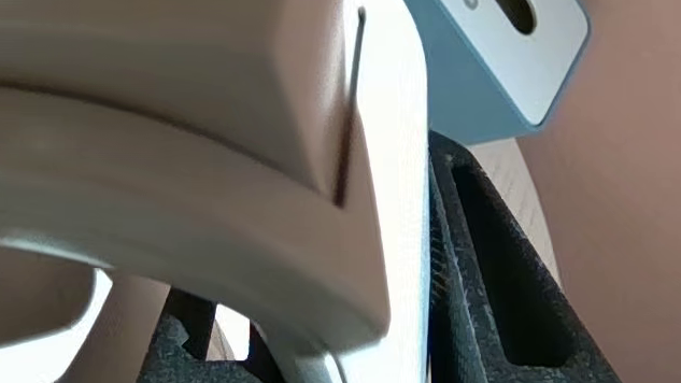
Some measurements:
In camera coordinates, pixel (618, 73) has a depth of 19.5 in.
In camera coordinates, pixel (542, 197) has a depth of 24.5 in.
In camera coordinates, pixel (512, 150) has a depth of 21.1 in.
